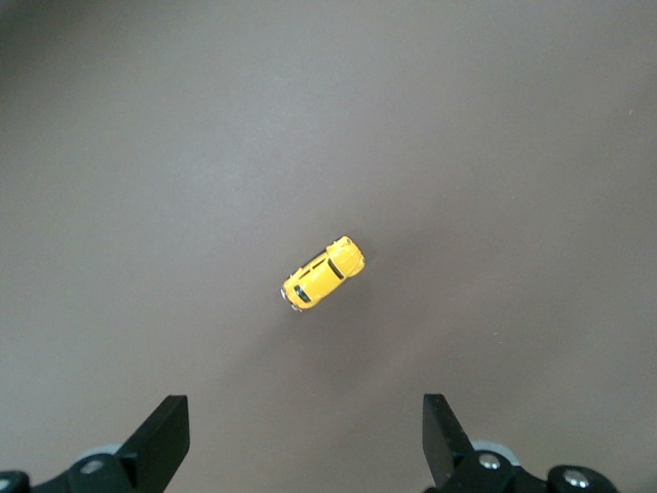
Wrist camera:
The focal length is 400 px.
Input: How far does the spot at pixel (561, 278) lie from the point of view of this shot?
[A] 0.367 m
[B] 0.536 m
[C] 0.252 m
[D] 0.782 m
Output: [B] 0.536 m
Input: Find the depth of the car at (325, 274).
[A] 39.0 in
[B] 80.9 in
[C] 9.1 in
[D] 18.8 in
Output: [D] 18.8 in
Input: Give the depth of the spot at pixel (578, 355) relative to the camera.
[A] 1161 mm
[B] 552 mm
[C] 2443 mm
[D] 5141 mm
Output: [B] 552 mm
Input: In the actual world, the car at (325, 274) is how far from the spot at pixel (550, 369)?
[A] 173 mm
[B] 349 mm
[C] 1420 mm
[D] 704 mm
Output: [B] 349 mm
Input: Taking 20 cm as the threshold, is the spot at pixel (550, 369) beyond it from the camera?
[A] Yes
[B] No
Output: [A] Yes
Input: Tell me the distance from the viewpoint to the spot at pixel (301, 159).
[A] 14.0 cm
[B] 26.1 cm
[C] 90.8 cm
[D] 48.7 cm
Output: [D] 48.7 cm
